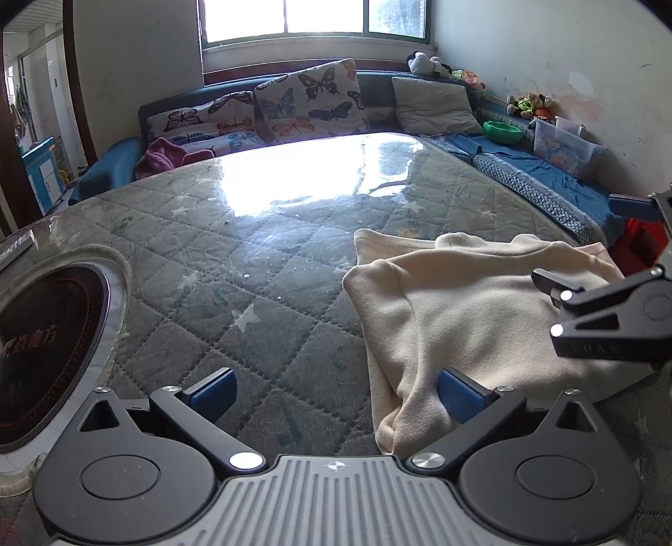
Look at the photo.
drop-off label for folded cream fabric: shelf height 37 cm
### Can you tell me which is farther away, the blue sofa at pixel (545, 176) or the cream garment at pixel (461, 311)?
the blue sofa

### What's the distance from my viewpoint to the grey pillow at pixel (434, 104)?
168.3 centimeters

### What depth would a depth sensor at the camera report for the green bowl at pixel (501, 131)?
151.2 centimeters

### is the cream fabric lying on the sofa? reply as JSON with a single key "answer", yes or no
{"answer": "no"}

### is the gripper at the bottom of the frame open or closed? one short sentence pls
The gripper at the bottom is open.

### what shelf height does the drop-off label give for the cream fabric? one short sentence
The label gives a shelf height of 37 cm.

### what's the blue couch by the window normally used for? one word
Sitting

